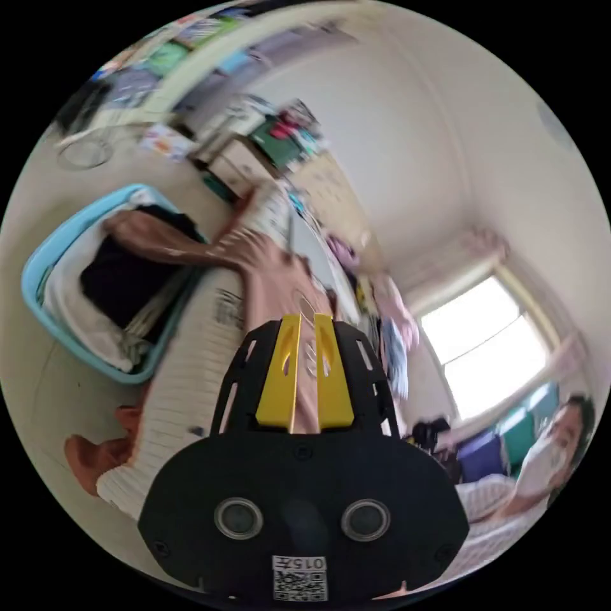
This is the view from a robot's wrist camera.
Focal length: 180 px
> camera to pixel (x=456, y=252) distance pls
(in feet)
Approximately 7.3 feet
> does pixel (x=452, y=323) sit further than 6 feet away from the lens
(Y/N)
Y
> For my depth test, please say which of pixel (x=442, y=268) and pixel (x=428, y=411) is the farther object.
Pixel (x=442, y=268)
> What's nearer the camera in this picture, pixel (x=419, y=279) or pixel (x=203, y=165)?
Pixel (x=203, y=165)
> Say the depth of pixel (x=432, y=198). (in feet)
Approximately 6.9 feet
